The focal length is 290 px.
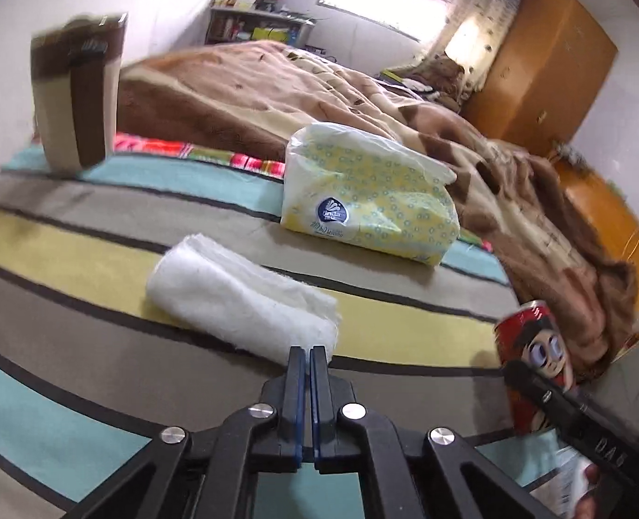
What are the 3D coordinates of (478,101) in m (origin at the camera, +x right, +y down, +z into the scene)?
(1.297, -1.319, 1.810)

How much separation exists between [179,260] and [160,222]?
0.06 metres

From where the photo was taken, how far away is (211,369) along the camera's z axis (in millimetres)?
117

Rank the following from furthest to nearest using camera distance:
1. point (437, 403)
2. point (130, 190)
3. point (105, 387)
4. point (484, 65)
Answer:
point (484, 65) → point (130, 190) → point (437, 403) → point (105, 387)

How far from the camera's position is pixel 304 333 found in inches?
4.99

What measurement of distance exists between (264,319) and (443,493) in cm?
10.1

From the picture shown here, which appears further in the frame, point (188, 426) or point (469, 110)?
point (469, 110)

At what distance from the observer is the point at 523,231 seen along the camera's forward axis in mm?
515

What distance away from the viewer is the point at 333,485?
9.7 centimetres

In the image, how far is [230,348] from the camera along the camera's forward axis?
0.13 meters

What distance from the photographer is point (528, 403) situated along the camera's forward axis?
12.6 cm

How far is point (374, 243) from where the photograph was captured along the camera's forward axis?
7.37 inches

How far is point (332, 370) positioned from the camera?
0.14m

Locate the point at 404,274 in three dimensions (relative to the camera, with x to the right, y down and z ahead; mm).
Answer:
(63, 10, 206)

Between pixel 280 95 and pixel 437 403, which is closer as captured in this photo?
pixel 437 403

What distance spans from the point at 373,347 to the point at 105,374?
0.464 feet

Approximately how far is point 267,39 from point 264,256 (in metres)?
2.07
